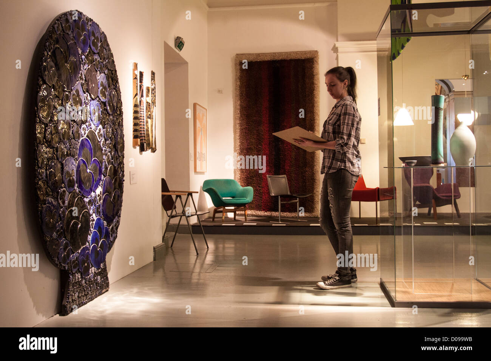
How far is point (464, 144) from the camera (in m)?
2.850
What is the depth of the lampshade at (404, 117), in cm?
286.9
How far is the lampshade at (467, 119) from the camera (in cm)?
289.1
